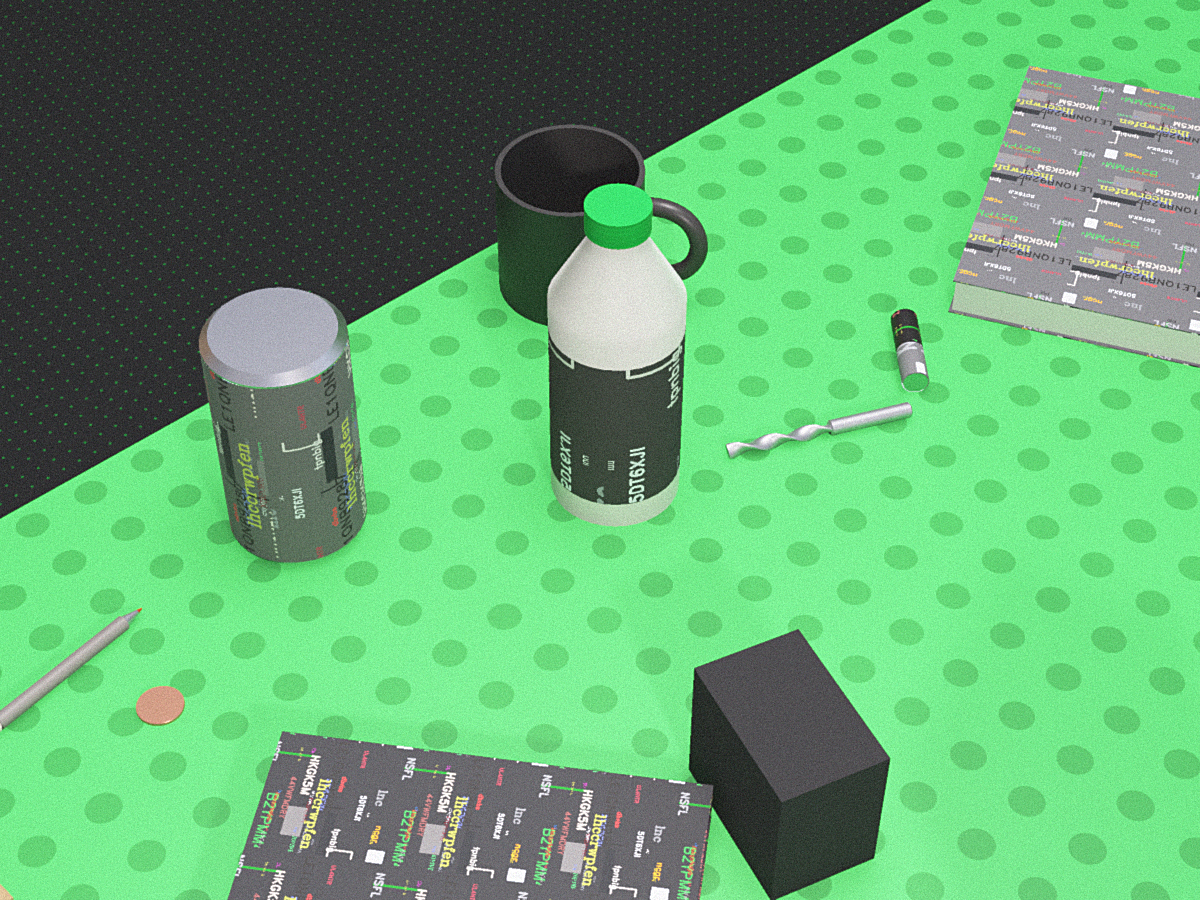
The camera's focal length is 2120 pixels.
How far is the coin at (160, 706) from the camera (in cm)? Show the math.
Physical size: about 2.1 cm
Opposite edges: (136, 706), (184, 706)
Size in the image = 184 - 136 = 48 px
Depth = focal length * physical size / size in the image = 2120 * 2.1 / 48 = 92.8 cm
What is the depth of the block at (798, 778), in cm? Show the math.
Physical size: about 10.3 cm
Opposite edges: (723, 657), (853, 866)
Size in the image = sqrt((853 - 723)^2 + (866 - 657)^2) = 246 px
Depth = focal length * physical size / size in the image = 2120 * 10.3 / 246 = 88.8 cm
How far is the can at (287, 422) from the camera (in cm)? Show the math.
Physical size: about 13.2 cm
Opposite edges: (265, 289), (310, 561)
Size in the image = sqrt((310 - 265)^2 + (561 - 289)^2) = 276 px
Depth = focal length * physical size / size in the image = 2120 * 13.2 / 276 = 101.4 cm
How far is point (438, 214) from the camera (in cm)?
250.6
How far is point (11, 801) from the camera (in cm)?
90.6
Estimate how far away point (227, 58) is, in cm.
273.4
